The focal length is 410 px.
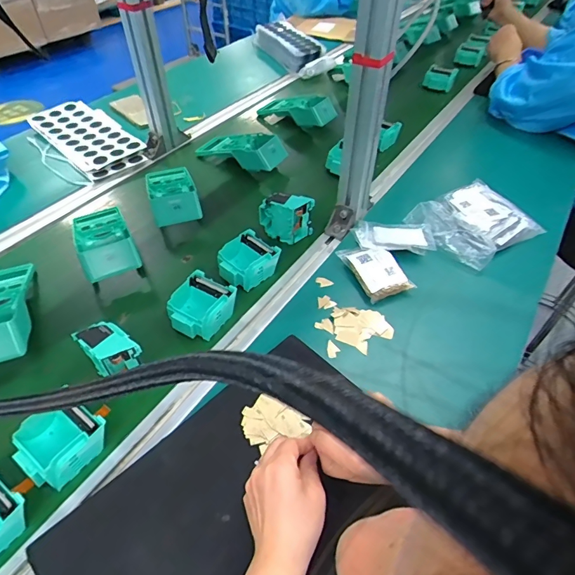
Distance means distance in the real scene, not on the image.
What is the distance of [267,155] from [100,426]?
0.558 metres

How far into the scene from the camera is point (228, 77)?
1.981m

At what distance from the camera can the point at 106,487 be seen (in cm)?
40.6

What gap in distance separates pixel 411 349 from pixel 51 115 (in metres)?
0.931

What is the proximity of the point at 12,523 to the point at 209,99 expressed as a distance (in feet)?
6.757

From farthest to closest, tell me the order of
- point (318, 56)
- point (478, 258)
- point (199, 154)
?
1. point (318, 56)
2. point (199, 154)
3. point (478, 258)

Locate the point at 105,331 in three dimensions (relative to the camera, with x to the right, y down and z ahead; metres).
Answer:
(-0.209, 0.051, 0.467)

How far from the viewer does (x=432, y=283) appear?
606 millimetres

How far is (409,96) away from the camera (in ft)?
3.729

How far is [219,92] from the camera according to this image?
80.75 inches

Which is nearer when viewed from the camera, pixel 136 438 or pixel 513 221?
pixel 136 438

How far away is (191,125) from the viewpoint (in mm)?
960

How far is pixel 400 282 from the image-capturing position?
584 millimetres

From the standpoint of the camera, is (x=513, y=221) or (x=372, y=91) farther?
(x=513, y=221)

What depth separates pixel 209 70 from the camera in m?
1.965

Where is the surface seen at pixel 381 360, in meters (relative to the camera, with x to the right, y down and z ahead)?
(0.122, 0.095, 0.526)

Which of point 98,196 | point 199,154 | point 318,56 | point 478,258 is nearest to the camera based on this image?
point 478,258

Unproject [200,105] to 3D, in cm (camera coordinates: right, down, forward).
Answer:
(-44.6, -93.6, 208.7)

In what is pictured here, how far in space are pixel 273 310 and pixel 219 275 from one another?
0.110 metres

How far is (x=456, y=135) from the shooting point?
38.60 inches

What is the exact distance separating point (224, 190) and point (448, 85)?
675mm

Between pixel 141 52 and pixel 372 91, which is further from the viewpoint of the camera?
pixel 141 52

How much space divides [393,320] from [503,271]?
0.214 metres
